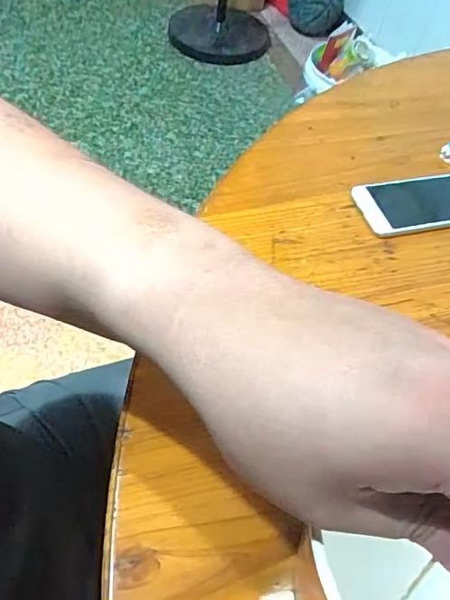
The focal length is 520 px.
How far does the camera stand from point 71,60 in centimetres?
210.8

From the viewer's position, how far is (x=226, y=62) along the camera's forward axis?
6.942 ft

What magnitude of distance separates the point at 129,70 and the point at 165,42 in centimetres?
32.8

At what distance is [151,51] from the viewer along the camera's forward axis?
6.941ft

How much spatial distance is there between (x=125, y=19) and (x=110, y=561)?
2340mm

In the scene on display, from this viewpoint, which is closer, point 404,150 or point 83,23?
point 404,150

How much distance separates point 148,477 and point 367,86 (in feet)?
1.679

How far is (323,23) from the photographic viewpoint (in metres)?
2.190

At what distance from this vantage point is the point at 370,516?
0.554 feet

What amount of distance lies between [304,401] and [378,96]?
548 mm

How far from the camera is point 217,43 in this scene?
86.77 inches

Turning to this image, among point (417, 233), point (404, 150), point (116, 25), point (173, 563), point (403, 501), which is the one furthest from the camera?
point (116, 25)

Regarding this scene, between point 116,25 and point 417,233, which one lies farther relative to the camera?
point 116,25

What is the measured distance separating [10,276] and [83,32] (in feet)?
7.516

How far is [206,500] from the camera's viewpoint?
323 mm

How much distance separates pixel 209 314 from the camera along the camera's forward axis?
18.0 centimetres

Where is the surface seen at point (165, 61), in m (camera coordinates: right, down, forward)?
(-0.229, -0.918, 2.045)

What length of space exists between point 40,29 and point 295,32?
106.3 cm

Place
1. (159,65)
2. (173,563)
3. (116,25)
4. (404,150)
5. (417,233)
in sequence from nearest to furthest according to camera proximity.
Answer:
(173,563) → (417,233) → (404,150) → (159,65) → (116,25)

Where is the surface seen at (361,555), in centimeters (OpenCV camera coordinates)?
(5.0, 9.3, 18.7)

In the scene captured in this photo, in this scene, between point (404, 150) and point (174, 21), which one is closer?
point (404, 150)

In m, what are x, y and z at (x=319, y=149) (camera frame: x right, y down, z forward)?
(0.097, -0.155, 0.543)

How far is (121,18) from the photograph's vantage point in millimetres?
2201
